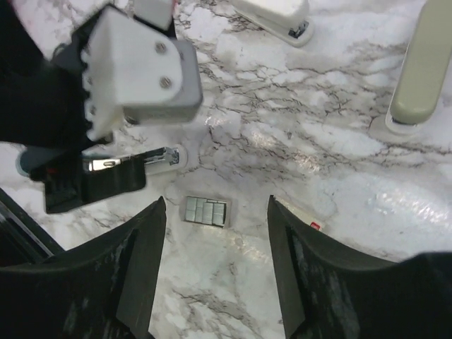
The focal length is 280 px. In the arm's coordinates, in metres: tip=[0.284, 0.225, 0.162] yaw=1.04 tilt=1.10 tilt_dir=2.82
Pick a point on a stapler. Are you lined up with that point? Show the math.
Stapler: pixel (283, 18)
Spot straight below the gripper: (277, 214)
Gap right in the image ≈ 0.027 m
Gap up in the image ≈ 0.175 m
Image right, in the arm's axes = (cos(yaw), sin(yaw)) = (cos(1.04), sin(1.04)) = (0.506, 0.862)
Image up, in the arm's axes = (-sin(yaw), cos(yaw)) = (-0.862, 0.506)
Move = gap right × image right + gap up × image up = 0.027 × (0.506, 0.862) + 0.175 × (-0.862, 0.506) = (-0.137, 0.112) m
Target = tip + move = (0.284, 0.225) + (-0.137, 0.112) = (0.147, 0.337) m
Distance to move = √((-0.137)² + 0.112²) = 0.177 m
Lined up (within 0.02 m)? 0.177 ≥ 0.02, so no
